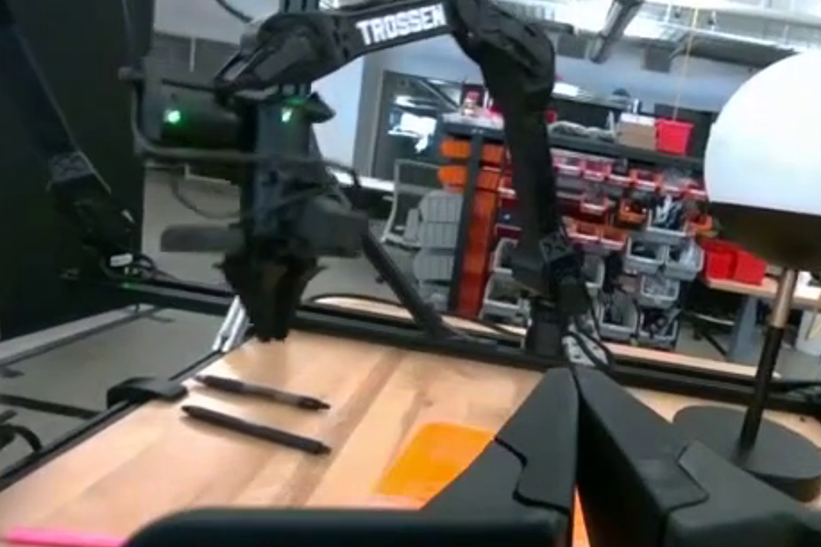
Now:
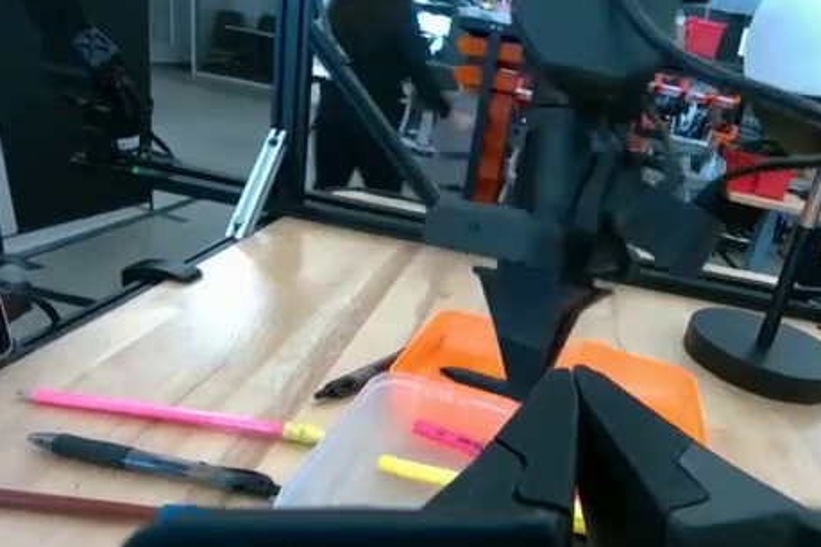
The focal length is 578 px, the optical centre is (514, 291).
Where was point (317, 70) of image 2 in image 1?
hidden
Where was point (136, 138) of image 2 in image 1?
[128, 255]
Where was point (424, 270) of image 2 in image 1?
[409, 377]
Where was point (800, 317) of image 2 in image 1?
[782, 409]
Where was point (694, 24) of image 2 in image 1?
[663, 125]
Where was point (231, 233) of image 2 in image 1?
[218, 346]
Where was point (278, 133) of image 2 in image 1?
hidden
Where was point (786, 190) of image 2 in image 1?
[763, 274]
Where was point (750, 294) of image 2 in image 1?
[731, 387]
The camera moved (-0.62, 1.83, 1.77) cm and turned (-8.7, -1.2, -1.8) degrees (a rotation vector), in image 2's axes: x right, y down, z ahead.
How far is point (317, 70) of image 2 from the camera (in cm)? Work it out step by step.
Match in image 1: hidden, so can't triangulate
Depth ≈ 75.7 cm
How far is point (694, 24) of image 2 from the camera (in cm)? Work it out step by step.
Match in image 1: (663, 125)
Lens distortion: small
Corrected for the turn = (663, 125) rotated by (8.7, 1.2, 1.8) degrees = (692, 29)
Shift in y = 29 − 24 = 5 px, too small to triangulate
Depth ≈ 233.1 cm
